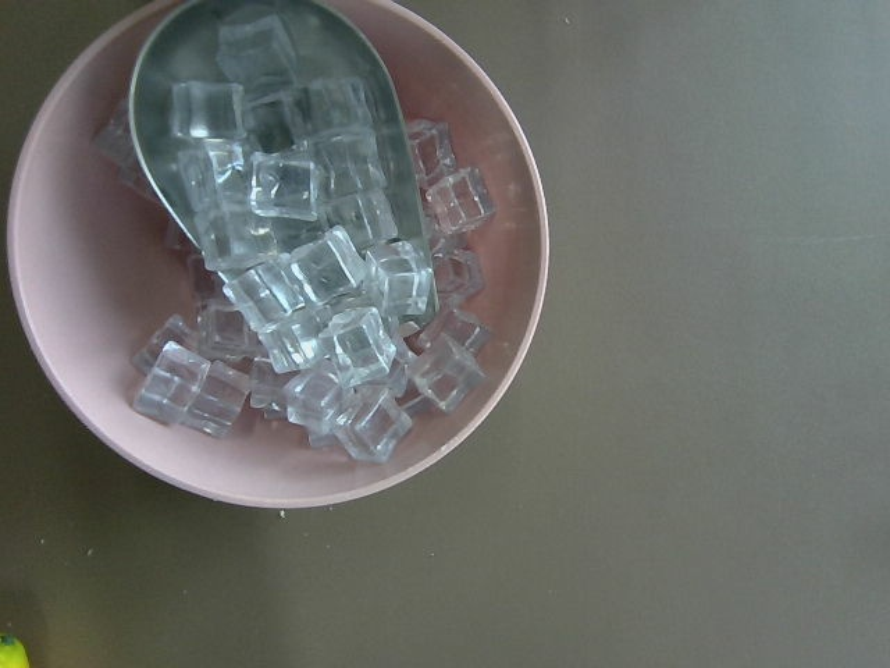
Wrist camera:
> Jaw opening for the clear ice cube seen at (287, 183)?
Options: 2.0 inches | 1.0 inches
1.0 inches
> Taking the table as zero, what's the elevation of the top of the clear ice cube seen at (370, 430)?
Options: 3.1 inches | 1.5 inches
3.1 inches
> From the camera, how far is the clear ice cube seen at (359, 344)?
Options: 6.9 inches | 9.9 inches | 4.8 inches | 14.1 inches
9.9 inches
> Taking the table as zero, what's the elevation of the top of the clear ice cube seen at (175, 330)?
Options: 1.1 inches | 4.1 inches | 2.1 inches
2.1 inches
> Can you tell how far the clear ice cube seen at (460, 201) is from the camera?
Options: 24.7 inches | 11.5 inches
11.5 inches
